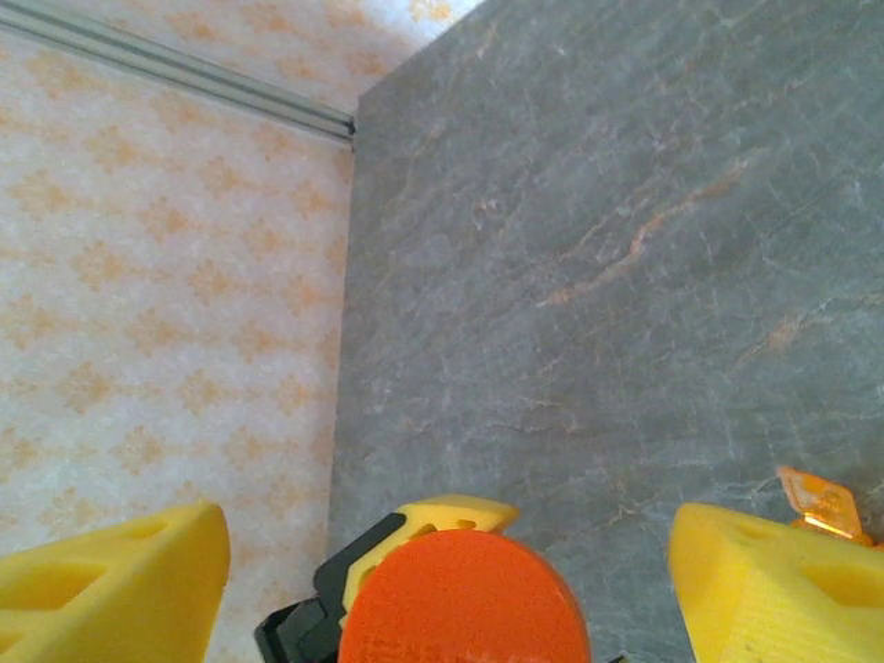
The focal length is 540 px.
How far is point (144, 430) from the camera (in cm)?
65.3
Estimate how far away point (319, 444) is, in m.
0.788
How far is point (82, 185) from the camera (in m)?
0.625
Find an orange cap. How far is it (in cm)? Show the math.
Pixel: (462, 594)
Endpoints: (357, 596), (573, 596)
Apparent size = 573 - 357 = 216 px
True size ≈ 4.5 cm
Distance = focal length × true size / apparent size = 540 × 4.5 / 216 = 11.2 cm
